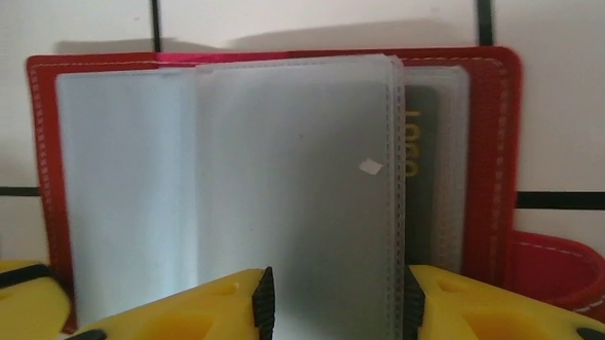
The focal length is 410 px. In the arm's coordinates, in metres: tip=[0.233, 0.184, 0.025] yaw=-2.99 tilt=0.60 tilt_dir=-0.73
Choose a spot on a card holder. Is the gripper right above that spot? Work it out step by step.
Card holder: at (206, 173)
Going straight down, the gripper lands at: (341, 284)
Error right in the picture ≈ -0.041 m
Error up in the picture ≈ 0.025 m
Picture right, in the arm's axes = (cos(yaw), sin(yaw)) = (cos(-2.99), sin(-2.99)) = (-0.989, -0.151)
Picture up, in the arm's axes = (-sin(yaw), cos(yaw)) = (0.151, -0.989)
Move = error right × picture right + error up × picture up = -0.041 × (-0.989, -0.151) + 0.025 × (0.151, -0.989) = (0.044, -0.019) m
New position = tip + move = (0.233, 0.184) + (0.044, -0.019) = (0.277, 0.165) m
Length of the move = √(0.044² + (-0.019)²) = 0.048 m
Lined up (within 0.02 m)? 0.048 ≥ 0.02, so no
